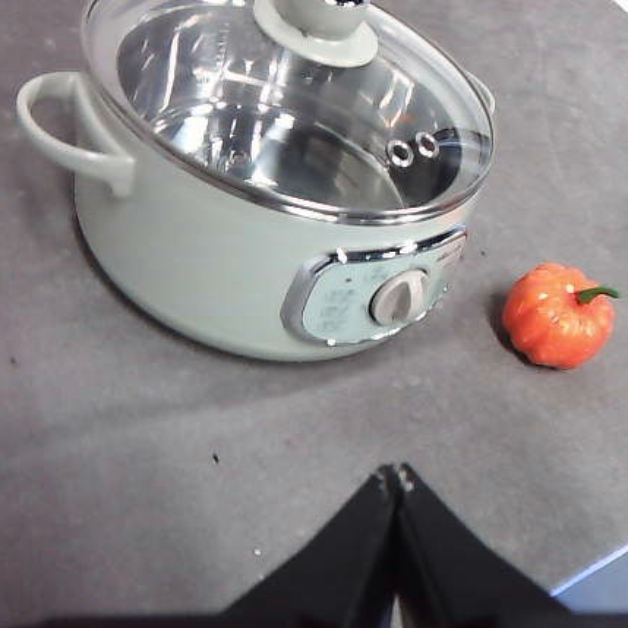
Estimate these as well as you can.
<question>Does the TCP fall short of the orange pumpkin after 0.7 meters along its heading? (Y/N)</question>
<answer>N</answer>
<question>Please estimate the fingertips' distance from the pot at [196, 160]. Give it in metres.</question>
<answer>0.233 meters</answer>
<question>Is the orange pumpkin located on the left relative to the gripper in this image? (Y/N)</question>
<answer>N</answer>
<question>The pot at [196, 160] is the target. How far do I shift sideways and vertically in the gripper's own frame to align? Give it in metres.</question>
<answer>0.092 meters left / 0.047 meters up</answer>
